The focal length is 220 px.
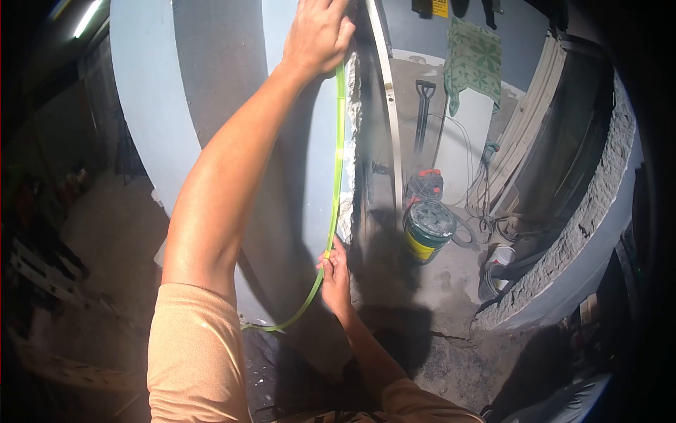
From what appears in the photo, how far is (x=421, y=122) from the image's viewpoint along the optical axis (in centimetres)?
140.4

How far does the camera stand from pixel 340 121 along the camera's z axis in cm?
33.8

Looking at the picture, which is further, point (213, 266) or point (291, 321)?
point (291, 321)

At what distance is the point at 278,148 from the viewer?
16.25 inches

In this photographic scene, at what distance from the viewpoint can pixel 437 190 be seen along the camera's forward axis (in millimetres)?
1259

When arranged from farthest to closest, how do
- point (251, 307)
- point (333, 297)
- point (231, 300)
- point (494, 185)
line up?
point (494, 185) → point (251, 307) → point (333, 297) → point (231, 300)

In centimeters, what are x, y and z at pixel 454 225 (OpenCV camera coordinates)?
(76.8, 3.6, 104.7)

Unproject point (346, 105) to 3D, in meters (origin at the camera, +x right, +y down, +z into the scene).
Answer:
(0.045, -0.186, 0.320)

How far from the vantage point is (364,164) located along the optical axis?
1.493 m

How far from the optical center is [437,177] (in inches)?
50.70

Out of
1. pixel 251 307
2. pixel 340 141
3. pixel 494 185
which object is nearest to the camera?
pixel 340 141

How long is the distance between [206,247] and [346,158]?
0.297 metres

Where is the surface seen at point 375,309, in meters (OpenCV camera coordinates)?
(0.306, 0.491, 1.077)

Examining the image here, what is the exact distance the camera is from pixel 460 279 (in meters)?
1.096

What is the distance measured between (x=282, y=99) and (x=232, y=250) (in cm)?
18.8

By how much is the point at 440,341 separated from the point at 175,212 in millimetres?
1173

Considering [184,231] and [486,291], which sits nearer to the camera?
[184,231]

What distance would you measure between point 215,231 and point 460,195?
180.8 cm

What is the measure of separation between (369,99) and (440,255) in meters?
1.195

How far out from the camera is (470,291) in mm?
1022

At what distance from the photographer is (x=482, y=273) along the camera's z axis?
1077 mm

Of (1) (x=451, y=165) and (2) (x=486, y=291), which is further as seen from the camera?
(1) (x=451, y=165)

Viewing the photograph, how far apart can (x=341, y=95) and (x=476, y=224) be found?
1.627 metres
